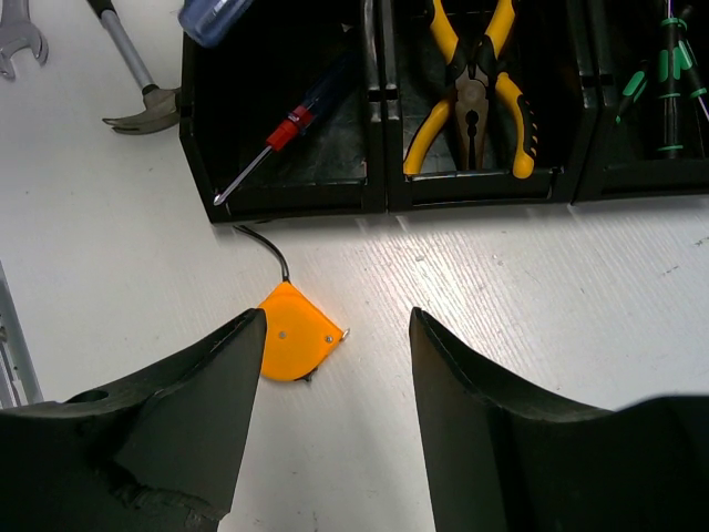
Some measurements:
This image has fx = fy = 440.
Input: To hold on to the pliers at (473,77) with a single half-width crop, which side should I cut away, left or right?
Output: left
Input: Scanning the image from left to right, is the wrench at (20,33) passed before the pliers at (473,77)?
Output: yes
